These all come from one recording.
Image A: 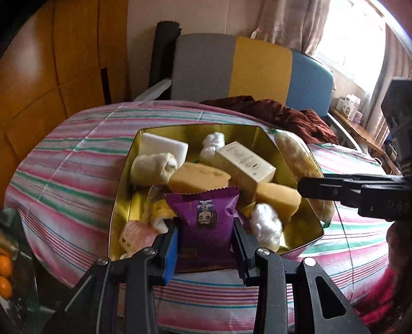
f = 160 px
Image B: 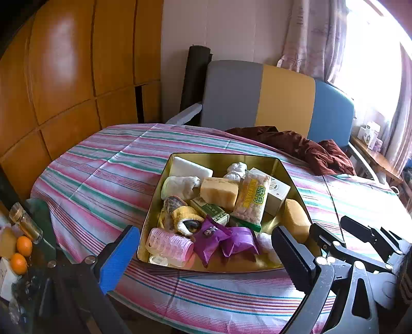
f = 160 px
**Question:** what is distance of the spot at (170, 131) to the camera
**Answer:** 60.6cm

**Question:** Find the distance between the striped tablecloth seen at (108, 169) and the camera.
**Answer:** 40.5cm

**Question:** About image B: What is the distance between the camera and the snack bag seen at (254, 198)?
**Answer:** 26.1cm

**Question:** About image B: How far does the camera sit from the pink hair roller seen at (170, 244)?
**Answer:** 21.2cm

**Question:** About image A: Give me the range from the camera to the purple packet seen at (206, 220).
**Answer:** 10.4cm

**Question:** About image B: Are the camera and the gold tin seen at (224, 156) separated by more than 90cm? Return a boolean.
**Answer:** False

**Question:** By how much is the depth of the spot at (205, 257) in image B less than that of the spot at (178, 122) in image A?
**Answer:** 21.6cm

